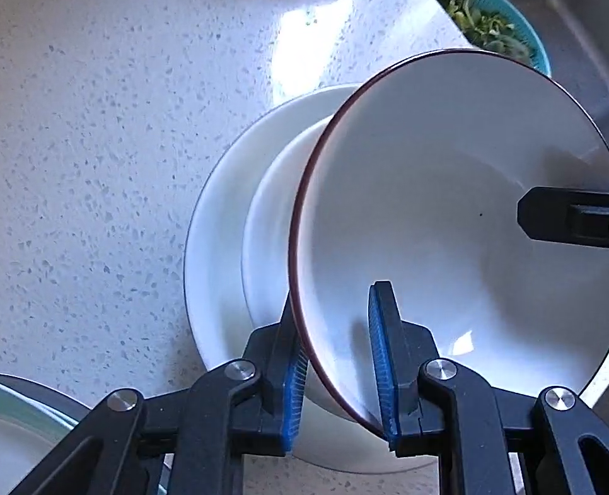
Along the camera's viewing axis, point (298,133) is 5.8 in out.
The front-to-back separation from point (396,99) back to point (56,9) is 4.5 in.
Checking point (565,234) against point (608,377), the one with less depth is point (565,234).
